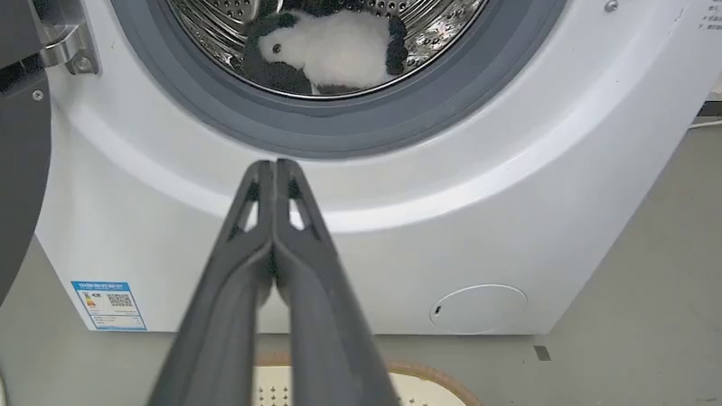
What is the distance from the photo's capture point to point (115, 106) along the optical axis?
1.139ft

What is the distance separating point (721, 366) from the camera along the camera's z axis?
0.677m

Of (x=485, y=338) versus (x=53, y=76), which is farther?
(x=485, y=338)

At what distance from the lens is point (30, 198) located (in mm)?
293

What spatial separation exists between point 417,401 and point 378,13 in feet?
1.544

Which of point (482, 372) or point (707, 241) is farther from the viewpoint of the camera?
point (707, 241)

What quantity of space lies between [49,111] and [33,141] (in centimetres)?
2.4

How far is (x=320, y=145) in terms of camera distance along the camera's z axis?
0.405m

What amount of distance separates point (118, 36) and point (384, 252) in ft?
1.083

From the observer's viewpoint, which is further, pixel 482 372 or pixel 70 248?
pixel 482 372

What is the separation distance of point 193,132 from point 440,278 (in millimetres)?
317

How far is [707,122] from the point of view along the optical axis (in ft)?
3.547

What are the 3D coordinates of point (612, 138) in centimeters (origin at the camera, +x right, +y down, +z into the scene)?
(20.8, -5.6, 40.6)

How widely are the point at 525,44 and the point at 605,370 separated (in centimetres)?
48.7

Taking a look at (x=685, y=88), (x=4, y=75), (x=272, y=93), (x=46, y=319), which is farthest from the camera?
(x=46, y=319)

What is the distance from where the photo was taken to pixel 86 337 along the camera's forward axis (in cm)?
57.6

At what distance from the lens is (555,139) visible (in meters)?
0.414

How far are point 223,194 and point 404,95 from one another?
204mm

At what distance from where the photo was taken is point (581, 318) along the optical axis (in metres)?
0.706

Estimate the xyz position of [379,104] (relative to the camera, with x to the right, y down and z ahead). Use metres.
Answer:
(0.015, -0.097, 0.436)

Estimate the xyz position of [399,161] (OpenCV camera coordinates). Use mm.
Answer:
(33, -40, 427)

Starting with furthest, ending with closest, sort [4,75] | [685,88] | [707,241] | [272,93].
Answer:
[707,241] → [272,93] → [685,88] → [4,75]

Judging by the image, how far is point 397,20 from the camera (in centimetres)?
59.5
